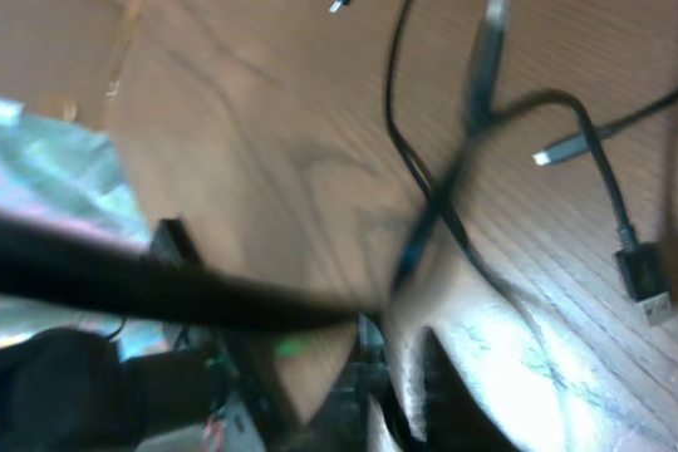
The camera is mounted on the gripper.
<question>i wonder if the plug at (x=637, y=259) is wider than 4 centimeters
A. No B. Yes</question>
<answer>A. No</answer>
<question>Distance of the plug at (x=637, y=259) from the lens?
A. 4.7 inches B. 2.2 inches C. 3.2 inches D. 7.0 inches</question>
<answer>D. 7.0 inches</answer>
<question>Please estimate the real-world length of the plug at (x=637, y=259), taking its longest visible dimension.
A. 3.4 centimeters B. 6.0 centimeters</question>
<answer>A. 3.4 centimeters</answer>
